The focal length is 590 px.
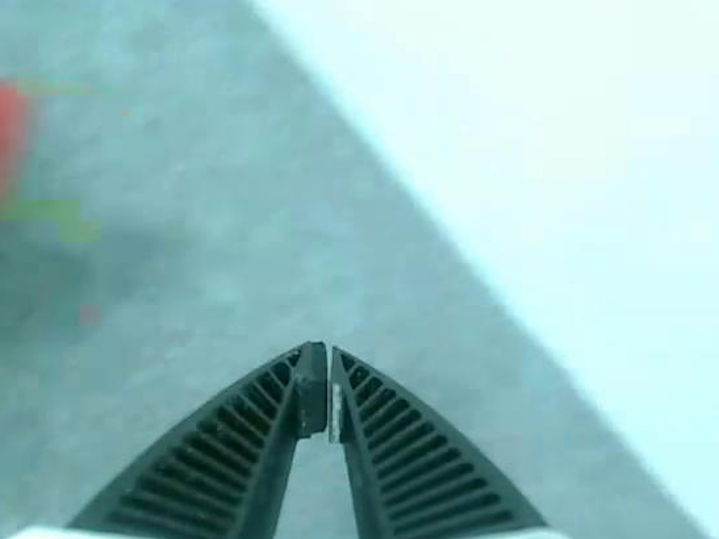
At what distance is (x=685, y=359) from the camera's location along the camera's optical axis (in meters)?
0.39

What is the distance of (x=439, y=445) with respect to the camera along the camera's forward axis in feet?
0.33

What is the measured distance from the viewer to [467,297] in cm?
42.3

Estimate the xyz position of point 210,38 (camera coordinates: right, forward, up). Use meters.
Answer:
(-0.098, 0.390, 0.152)

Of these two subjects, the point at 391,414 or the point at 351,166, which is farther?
the point at 351,166

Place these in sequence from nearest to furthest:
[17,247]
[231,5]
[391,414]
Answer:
[391,414]
[17,247]
[231,5]

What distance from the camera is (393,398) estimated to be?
4.45 inches

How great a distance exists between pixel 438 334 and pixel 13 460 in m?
0.25

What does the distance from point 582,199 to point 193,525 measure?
13.24 inches

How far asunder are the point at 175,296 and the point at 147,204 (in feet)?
0.18

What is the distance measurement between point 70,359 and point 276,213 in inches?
5.66

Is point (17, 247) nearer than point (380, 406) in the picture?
No

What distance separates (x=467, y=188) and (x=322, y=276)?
124mm

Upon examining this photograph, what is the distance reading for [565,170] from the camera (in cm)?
36.3

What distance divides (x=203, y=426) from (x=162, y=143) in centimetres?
28.3

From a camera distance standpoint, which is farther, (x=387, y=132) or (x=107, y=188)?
(x=387, y=132)

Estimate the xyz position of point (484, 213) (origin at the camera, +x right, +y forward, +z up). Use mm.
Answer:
(89, 419, 40)

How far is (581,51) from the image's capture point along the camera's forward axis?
317mm

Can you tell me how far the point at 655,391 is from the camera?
1.363 ft

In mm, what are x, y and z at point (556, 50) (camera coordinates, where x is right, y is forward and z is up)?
(109, 325, 120)

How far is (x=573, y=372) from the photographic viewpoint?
0.45 meters

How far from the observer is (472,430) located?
0.39 m

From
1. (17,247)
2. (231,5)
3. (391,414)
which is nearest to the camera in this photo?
(391,414)
